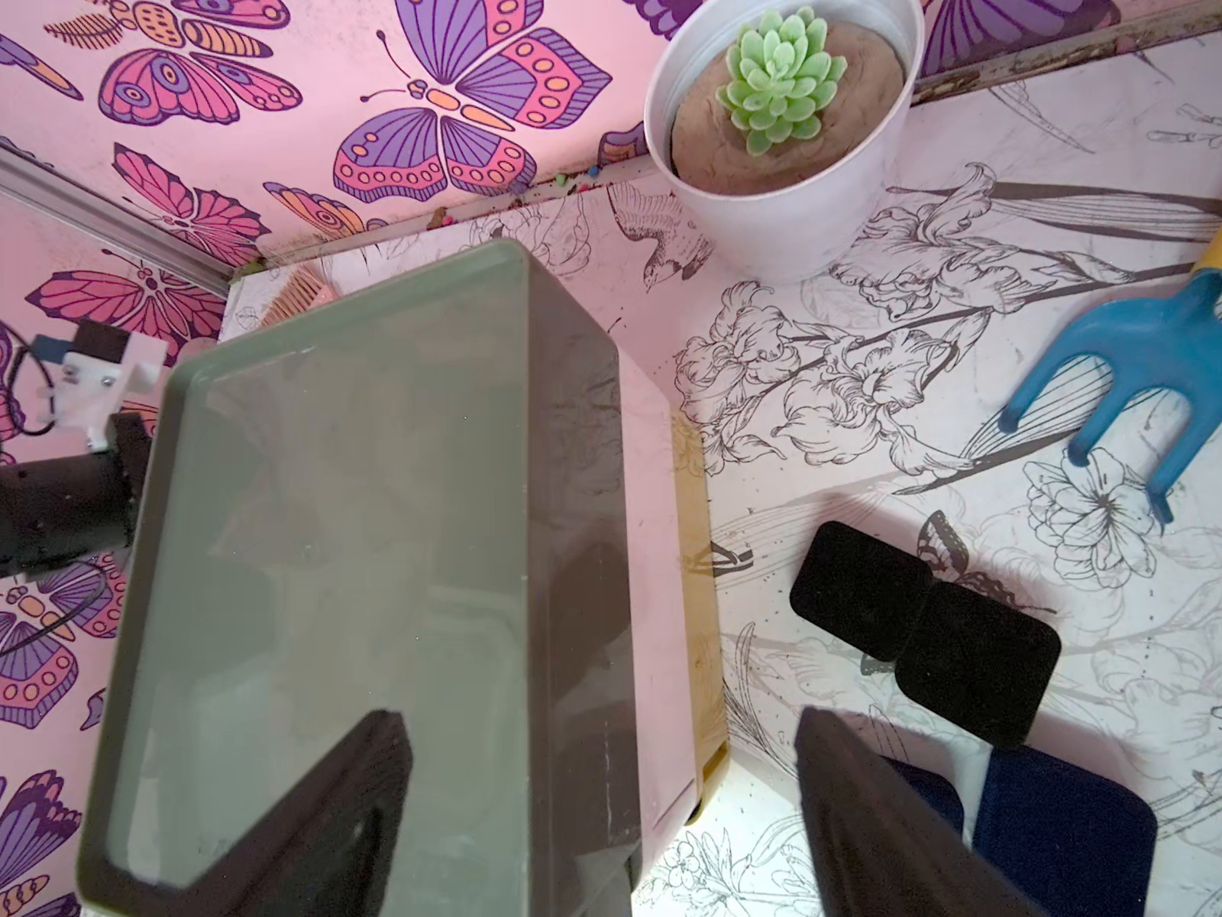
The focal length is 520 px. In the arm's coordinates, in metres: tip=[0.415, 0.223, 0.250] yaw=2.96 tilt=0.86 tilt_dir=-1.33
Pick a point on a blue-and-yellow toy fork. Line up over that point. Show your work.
Blue-and-yellow toy fork: at (1148, 365)
Going straight down, the gripper lands at: (775, 659)
Offset right in the image ~ 0.188 m
Offset up in the image ~ 0.131 m
Image right, in the arm's axes = (cos(yaw), sin(yaw)) = (cos(2.96), sin(2.96)) = (-0.984, 0.181)
Image up, in the arm's axes = (-sin(yaw), cos(yaw)) = (-0.181, -0.984)
Move = offset right * image right + offset up * image up = 0.188 * (-0.984, 0.181) + 0.131 * (-0.181, -0.984) = (-0.209, -0.095) m
Goal = tip + move = (0.415, 0.223) + (-0.209, -0.095) = (0.206, 0.128) m
Distance to move = sqrt((-0.209)**2 + (-0.095)**2) = 0.230 m
Lined up before the move (within 0.02 m)? 0.230 >= 0.02, so no
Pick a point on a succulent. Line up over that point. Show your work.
Succulent: at (781, 134)
Going straight down, the gripper lands at: (775, 659)
Offset right in the image ~ 0.039 m
Offset up in the image ~ 0.228 m
Image right, in the arm's axes = (cos(yaw), sin(yaw)) = (cos(2.96), sin(2.96)) = (-0.984, 0.181)
Image up, in the arm's axes = (-sin(yaw), cos(yaw)) = (-0.181, -0.984)
Move = offset right * image right + offset up * image up = 0.039 * (-0.984, 0.181) + 0.228 * (-0.181, -0.984) = (-0.080, -0.217) m
Goal = tip + move = (0.415, 0.223) + (-0.080, -0.217) = (0.335, 0.006) m
Distance to move = sqrt((-0.080)**2 + (-0.217)**2) = 0.231 m
Lined up before the move (within 0.02 m)? 0.231 >= 0.02, so no
